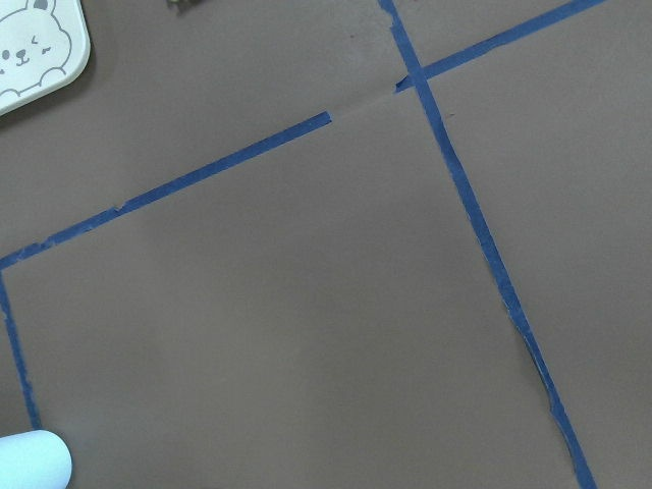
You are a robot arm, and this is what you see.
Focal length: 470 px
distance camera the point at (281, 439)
about 35.6 centimeters
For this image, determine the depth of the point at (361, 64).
about 36.5 centimeters
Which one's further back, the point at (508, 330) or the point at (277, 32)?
the point at (277, 32)
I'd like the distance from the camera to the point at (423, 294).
about 34.3 centimeters
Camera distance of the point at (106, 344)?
about 39.0 centimeters
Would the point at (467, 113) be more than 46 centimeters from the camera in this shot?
nope
